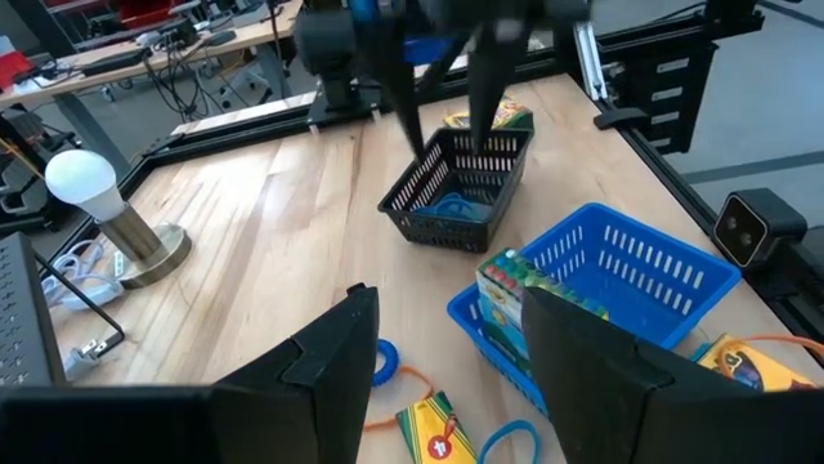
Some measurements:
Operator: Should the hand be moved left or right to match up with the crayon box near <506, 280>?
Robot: right
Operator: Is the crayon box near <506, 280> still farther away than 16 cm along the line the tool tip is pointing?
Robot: no
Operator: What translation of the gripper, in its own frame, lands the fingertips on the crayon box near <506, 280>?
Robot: right 4.1 cm, down 4.9 cm, forward 11.6 cm
